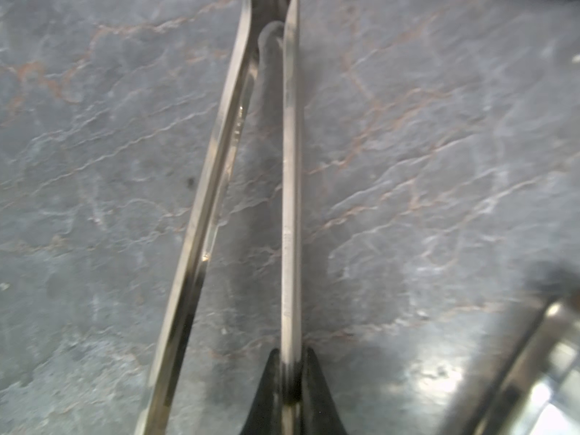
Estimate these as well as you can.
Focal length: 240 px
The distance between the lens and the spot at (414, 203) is 88 mm.
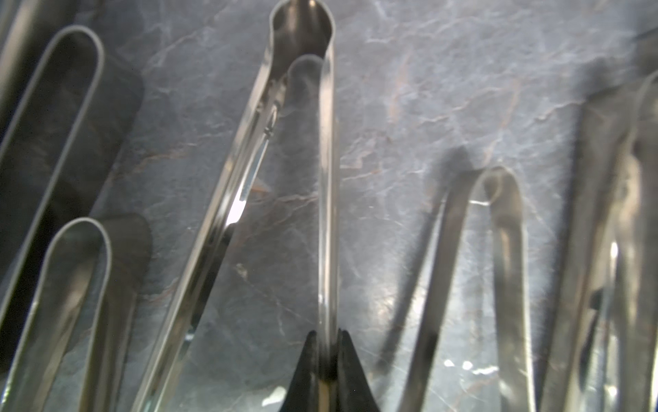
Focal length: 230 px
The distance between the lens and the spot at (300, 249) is 95 mm.
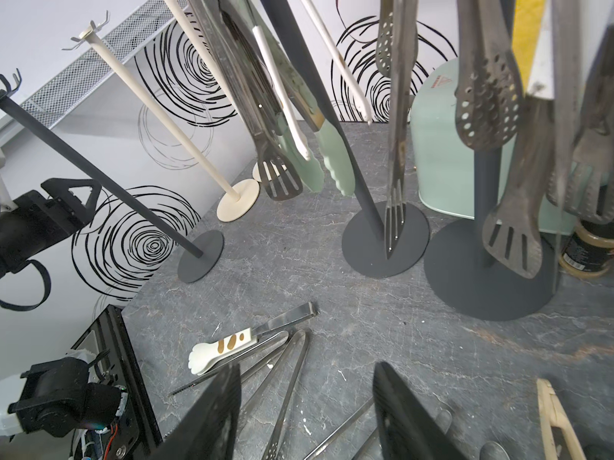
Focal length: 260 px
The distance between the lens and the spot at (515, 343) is 277 mm.
